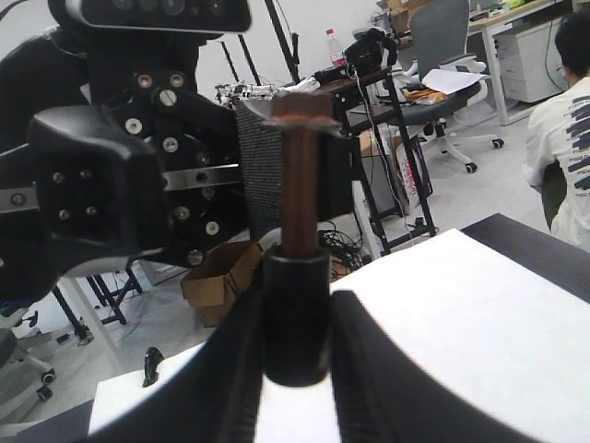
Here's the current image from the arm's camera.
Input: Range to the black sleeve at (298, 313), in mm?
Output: 110 mm
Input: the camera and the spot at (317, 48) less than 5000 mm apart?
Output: yes
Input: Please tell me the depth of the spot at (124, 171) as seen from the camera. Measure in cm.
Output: 9.6 cm
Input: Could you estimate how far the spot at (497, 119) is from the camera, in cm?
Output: 335.2 cm
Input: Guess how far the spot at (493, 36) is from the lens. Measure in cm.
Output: 331.3 cm
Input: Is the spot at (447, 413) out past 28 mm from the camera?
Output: yes
